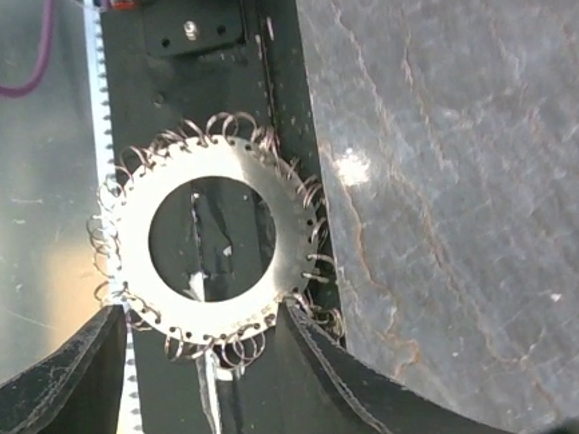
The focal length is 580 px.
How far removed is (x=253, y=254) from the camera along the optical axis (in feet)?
1.251

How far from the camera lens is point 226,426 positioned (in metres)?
0.362

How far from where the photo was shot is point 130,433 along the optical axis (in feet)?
1.200

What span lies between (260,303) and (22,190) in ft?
0.640

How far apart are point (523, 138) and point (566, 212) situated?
0.170 ft

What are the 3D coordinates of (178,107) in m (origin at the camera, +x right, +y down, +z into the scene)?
(-0.078, -0.076, 0.400)

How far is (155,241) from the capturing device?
386mm

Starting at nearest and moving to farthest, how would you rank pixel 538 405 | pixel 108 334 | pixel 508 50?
1. pixel 108 334
2. pixel 538 405
3. pixel 508 50

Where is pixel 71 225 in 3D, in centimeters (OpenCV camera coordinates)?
(-15.6, 0.6, 39.5)

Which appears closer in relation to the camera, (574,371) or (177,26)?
(574,371)

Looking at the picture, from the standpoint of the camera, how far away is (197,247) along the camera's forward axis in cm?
38.3

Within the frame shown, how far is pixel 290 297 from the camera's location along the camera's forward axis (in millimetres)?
372

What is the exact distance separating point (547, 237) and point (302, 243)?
145 millimetres

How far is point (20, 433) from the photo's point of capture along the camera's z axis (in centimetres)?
6.7

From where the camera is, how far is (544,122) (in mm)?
380

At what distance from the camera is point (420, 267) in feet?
1.218

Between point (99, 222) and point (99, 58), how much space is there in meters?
0.123

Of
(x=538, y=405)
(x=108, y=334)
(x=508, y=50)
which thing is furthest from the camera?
(x=508, y=50)

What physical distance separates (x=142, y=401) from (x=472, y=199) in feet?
0.813

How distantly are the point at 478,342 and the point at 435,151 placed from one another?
0.396 feet

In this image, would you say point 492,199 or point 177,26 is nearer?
point 492,199

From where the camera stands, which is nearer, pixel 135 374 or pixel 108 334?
pixel 108 334

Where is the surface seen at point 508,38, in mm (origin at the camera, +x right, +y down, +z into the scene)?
(135, -112, 391)
